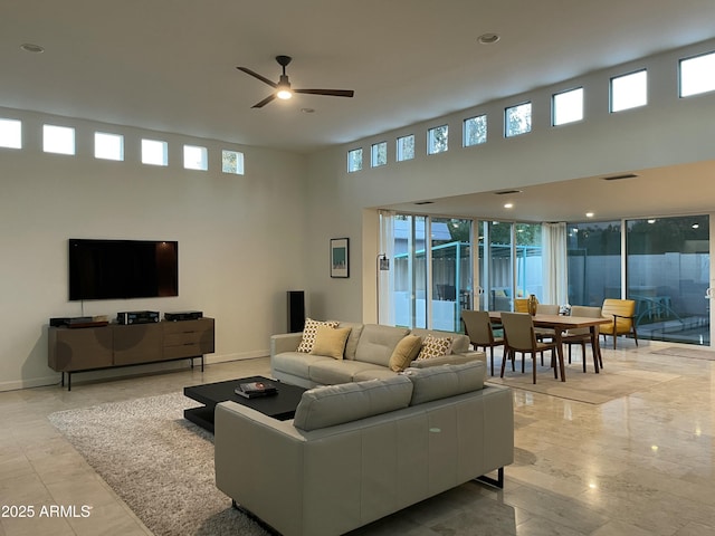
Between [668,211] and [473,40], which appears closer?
[473,40]

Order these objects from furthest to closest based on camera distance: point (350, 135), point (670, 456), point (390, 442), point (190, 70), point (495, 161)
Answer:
point (350, 135) > point (495, 161) > point (190, 70) > point (670, 456) > point (390, 442)

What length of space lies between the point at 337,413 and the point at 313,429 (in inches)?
6.2

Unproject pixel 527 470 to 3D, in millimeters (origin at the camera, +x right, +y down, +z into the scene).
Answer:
(1255, 1494, 3768)

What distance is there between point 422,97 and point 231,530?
4996mm

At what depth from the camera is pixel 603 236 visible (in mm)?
10648

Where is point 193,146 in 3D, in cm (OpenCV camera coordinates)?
(-255, -189, 797)

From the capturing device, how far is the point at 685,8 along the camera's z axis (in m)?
3.96

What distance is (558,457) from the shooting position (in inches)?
159

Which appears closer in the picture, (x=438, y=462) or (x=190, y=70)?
(x=438, y=462)

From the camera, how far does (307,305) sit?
361 inches

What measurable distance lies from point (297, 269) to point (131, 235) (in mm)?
2880

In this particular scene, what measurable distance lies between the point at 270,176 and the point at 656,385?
6.51 m

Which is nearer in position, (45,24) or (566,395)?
(45,24)

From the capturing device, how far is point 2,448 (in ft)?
14.3

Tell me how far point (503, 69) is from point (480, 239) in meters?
5.47

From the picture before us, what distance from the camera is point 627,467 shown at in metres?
3.83

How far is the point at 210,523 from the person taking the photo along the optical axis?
9.86ft

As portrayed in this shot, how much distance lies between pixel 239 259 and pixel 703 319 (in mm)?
8251

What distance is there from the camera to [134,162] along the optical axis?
739cm

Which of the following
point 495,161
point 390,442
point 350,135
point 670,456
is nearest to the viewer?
point 390,442

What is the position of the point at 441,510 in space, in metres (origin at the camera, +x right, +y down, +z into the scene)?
(0.52, 1.49, 3.13)

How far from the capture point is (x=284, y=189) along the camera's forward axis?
898cm
